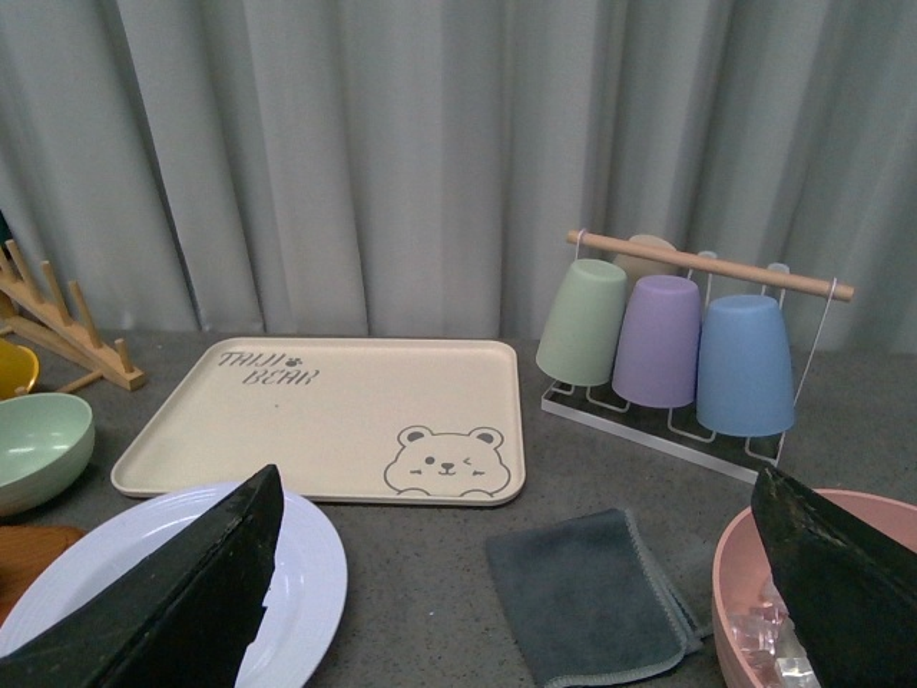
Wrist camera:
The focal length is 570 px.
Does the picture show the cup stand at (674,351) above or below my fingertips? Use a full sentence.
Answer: In the picture, the cup stand at (674,351) is above the fingertips.
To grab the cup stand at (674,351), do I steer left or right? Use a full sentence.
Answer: With the gripper as reference, the cup stand at (674,351) sits to the right.
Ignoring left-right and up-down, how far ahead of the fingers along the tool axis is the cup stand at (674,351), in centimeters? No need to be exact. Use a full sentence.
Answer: Counting only the direction the gripper points, the cup stand at (674,351) is ahead of the jaw tips by 36 cm.
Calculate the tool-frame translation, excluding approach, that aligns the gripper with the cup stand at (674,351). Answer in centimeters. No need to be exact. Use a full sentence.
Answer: Aligning the claw with the cup stand at (674,351) in the tool frame takes 18 cm to the right and 18 cm down.
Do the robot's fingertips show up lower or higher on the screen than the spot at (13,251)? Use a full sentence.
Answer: The robot's fingertips are lower in the 2D image.
